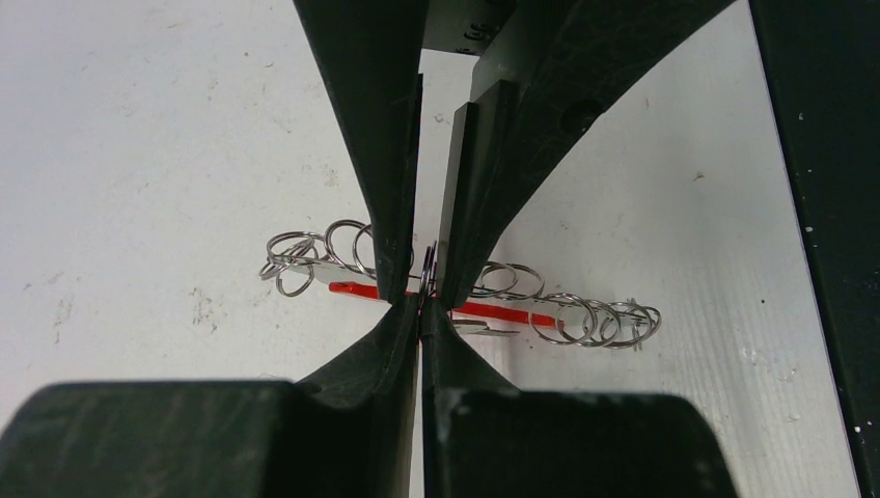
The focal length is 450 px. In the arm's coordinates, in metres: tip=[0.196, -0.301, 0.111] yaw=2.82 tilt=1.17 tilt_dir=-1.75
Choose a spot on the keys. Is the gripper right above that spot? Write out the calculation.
Keys: pixel (486, 329)
Spot straight below the gripper: (488, 333)
Offset right in the picture ≈ -0.002 m
Offset up in the picture ≈ 0.002 m
Picture right, in the arm's axes = (cos(yaw), sin(yaw)) = (cos(2.82), sin(2.82)) = (-0.949, 0.316)
Picture up, in the arm's axes = (-sin(yaw), cos(yaw)) = (-0.316, -0.949)
Move = offset right × picture right + offset up × picture up = -0.002 × (-0.949, 0.316) + 0.002 × (-0.316, -0.949) = (0.001, -0.003) m
Goal = tip + move = (0.196, -0.301) + (0.001, -0.003) = (0.197, -0.304) m
Length of the move = √(0.001² + (-0.003)²) = 0.003 m
Lined up (within 0.02 m)? 0.003 < 0.02, so yes
